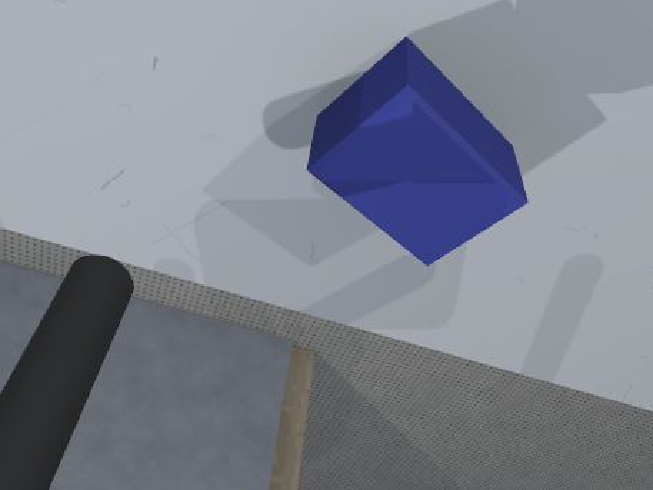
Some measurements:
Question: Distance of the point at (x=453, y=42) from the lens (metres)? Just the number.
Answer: 0.120

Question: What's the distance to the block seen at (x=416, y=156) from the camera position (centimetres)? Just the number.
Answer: 11.3

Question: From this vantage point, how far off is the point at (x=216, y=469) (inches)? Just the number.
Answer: 41.7

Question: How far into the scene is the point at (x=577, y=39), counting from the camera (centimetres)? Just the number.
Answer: 11.7

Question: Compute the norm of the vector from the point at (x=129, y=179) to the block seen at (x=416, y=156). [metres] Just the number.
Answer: 0.079

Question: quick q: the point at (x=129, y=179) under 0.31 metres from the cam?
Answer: Yes

